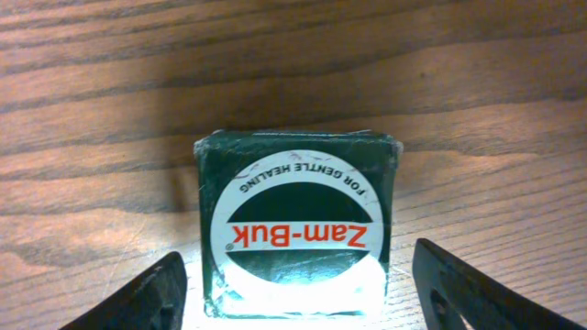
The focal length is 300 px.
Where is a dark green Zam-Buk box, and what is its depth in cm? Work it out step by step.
Location: (296, 187)
Endpoints: (201, 224), (390, 224)
Span in pixels = 390 - 201 = 189 px
Real span: about 6.0 cm
Distance = focal length * real span / span in pixels = 300 * 6.0 / 189 = 9.5 cm
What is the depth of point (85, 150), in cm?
11.2
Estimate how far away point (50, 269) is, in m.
0.119
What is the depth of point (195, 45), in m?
0.108
